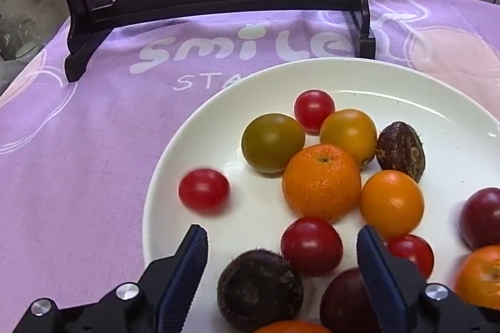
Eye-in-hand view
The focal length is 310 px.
> Reading the image from its top edge downward, does the blurred red tomato at (x=204, y=190) come after the mandarin at (x=491, y=277)? Format: JSON
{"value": "no"}
> If a laser pointer held at the blurred red tomato at (x=204, y=190) put its dot on the mandarin at (x=491, y=277), in which direction across the image was it shining, right or left? Format: JSON
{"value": "right"}
